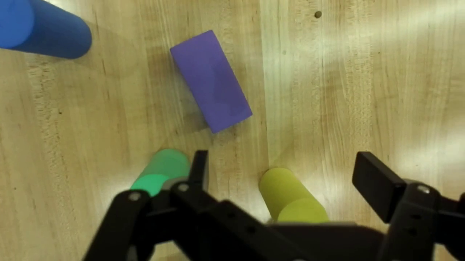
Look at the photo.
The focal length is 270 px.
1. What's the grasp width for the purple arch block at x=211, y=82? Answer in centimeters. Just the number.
3.7
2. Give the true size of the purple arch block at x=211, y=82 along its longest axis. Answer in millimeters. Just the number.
76
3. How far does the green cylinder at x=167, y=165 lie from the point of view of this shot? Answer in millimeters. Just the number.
208
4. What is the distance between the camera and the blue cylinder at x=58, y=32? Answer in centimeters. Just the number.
19.2
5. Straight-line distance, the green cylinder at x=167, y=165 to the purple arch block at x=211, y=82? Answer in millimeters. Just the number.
74
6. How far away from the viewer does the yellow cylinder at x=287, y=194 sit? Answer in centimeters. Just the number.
20.8
